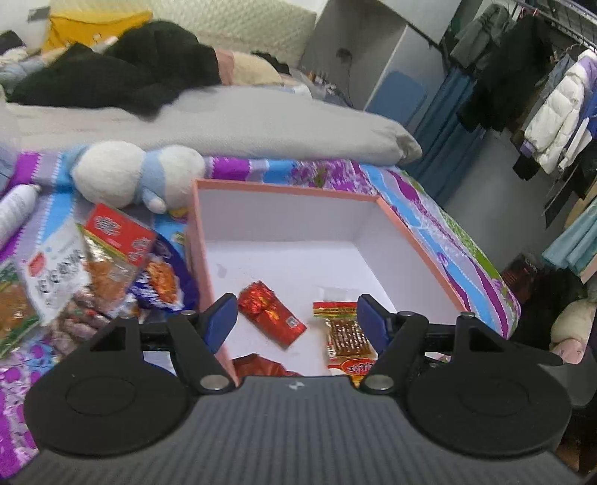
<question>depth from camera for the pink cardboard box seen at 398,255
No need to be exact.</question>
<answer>47 cm</answer>
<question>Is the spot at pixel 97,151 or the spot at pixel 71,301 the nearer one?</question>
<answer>The spot at pixel 71,301</answer>
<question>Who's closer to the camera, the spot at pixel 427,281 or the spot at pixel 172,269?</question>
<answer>The spot at pixel 172,269</answer>
